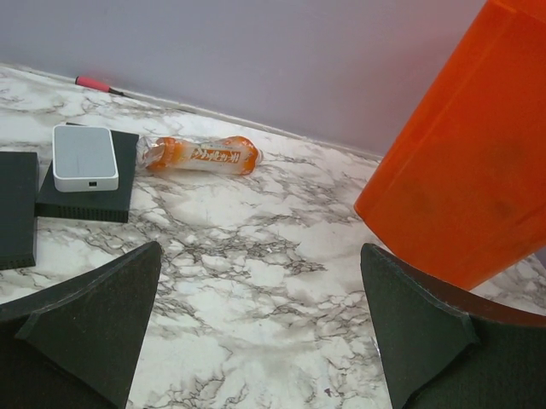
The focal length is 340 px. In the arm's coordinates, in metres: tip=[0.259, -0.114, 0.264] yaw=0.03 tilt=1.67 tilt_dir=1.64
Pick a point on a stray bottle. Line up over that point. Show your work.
Stray bottle: pixel (200, 154)
Where the gripper would land: (178, 408)
Error right in the image ≈ -0.041 m (as if seen from straight overhead; perspective puts the point's pixel right of the landing spot)
Error up in the image ≈ 0.311 m
Image right, in the arm's axes = (cos(yaw), sin(yaw)) = (cos(0.03), sin(0.03)) = (1.000, 0.030)
Image up, in the arm's axes = (-sin(yaw), cos(yaw)) = (-0.030, 1.000)
Move = error right × image right + error up × image up = -0.041 × (1.000, 0.030) + 0.311 × (-0.030, 1.000) = (-0.050, 0.310) m
New position = tip + move = (0.259, -0.114) + (-0.050, 0.310) = (0.209, 0.196) m
Length of the move = √((-0.050)² + 0.310²) = 0.314 m
Lined up before moving (within 0.02 m)? 0.314 ≥ 0.02, so no
